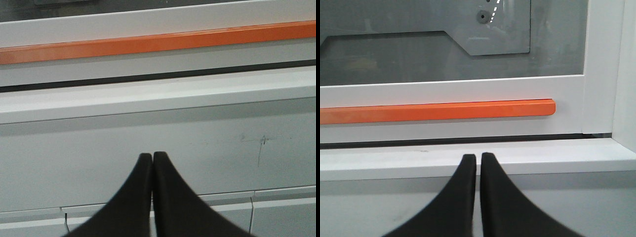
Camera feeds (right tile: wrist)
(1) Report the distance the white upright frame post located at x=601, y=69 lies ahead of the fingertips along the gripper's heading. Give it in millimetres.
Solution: 297 mm
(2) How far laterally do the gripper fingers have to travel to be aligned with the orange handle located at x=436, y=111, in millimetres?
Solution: 68 mm to the left
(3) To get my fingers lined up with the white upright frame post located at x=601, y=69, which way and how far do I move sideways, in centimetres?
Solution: 20.5 cm to the right
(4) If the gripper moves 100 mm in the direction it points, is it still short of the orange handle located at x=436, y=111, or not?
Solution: yep
